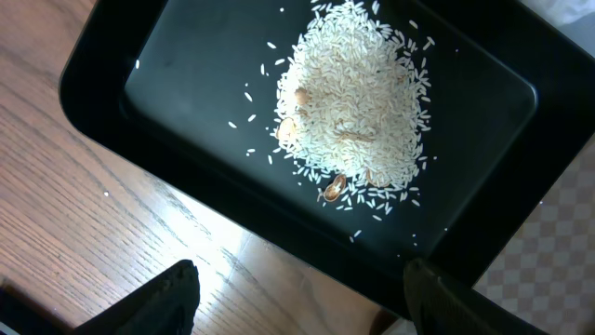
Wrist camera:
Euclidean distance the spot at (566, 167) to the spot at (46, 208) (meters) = 0.34
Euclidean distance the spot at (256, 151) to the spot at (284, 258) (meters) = 0.08
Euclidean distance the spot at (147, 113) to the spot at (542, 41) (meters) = 0.25
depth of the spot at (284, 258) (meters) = 0.23
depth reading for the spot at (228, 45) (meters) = 0.20
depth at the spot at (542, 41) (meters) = 0.17
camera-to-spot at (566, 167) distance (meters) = 0.18
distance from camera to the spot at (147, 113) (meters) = 0.20
